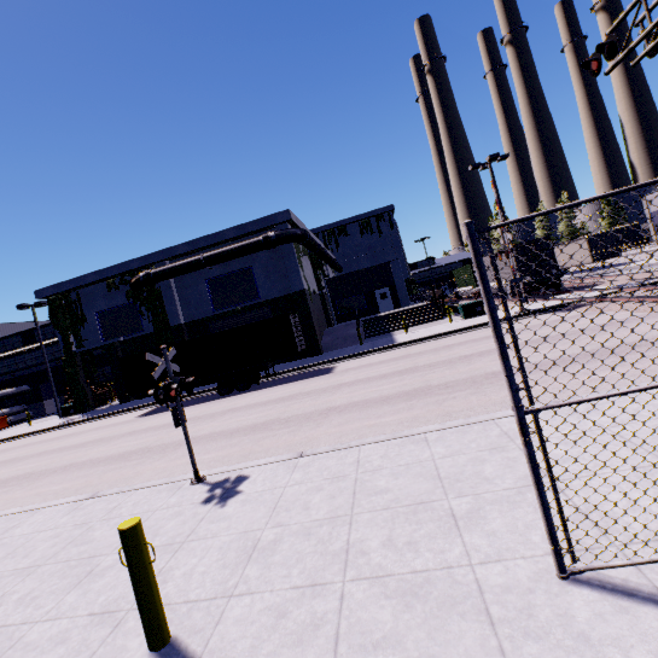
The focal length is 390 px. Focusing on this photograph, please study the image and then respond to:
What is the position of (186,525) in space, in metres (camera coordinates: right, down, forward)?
(-2.26, 3.09, 6.08)

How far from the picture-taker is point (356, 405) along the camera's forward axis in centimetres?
1211

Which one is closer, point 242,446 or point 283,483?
point 283,483

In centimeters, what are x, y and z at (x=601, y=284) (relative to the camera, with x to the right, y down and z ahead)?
(1770, -299, 2621)

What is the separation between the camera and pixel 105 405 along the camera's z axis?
33860 millimetres

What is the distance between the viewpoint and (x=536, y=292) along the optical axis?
3208 centimetres

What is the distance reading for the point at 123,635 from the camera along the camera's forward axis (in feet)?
13.0

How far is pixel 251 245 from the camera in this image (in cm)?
2682

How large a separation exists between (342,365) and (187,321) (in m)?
14.4

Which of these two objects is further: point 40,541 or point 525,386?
point 40,541

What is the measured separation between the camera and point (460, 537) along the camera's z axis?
4.27m

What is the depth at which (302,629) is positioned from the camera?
3518mm

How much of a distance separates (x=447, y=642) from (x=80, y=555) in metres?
5.67

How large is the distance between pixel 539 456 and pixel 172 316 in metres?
28.2

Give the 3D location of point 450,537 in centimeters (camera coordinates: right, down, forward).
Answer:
(129, 223, 431)

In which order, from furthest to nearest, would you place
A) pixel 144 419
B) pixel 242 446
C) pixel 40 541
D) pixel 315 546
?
pixel 144 419 → pixel 242 446 → pixel 40 541 → pixel 315 546

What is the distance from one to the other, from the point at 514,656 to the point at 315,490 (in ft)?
12.1

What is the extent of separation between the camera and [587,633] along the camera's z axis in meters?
2.92

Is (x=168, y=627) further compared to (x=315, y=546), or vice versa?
(x=315, y=546)

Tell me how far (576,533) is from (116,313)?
33219mm

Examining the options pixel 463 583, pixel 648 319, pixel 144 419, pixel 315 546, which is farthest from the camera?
pixel 144 419

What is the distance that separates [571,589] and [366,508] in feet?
8.17

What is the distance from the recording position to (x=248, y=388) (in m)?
21.7
